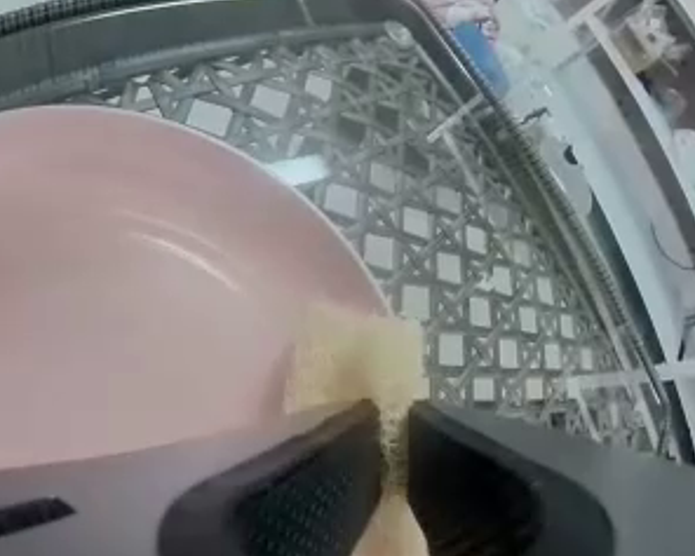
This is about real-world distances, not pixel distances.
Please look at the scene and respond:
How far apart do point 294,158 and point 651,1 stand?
1.917m

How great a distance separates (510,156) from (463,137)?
2.30 inches

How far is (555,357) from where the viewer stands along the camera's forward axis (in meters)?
0.273

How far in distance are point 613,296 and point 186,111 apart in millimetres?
420

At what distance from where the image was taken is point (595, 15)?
113.8 cm

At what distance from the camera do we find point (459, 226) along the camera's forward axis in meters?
0.259

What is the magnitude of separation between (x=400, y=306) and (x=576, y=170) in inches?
52.79

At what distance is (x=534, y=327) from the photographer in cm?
27.0

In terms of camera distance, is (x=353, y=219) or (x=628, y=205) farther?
(x=628, y=205)

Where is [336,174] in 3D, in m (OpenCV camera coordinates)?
(-0.008, -0.066, 0.220)

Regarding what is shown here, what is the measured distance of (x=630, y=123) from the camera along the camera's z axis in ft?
5.286

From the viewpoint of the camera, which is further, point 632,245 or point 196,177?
point 632,245

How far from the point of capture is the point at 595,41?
59.66 inches

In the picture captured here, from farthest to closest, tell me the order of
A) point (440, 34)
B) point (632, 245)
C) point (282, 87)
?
point (632, 245) → point (440, 34) → point (282, 87)

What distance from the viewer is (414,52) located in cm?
28.5

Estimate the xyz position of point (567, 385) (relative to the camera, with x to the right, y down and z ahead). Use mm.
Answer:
(188, 101, 272)

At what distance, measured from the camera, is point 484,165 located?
0.962 ft

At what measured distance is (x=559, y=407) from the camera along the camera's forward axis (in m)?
0.263

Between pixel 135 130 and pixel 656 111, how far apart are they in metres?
1.966

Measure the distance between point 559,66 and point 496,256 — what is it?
236.6 cm

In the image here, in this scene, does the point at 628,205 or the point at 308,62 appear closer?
the point at 308,62

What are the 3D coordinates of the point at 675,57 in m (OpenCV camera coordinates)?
(1.465, -0.968, 0.993)

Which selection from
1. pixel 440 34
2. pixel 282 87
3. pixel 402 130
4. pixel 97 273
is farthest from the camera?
pixel 440 34
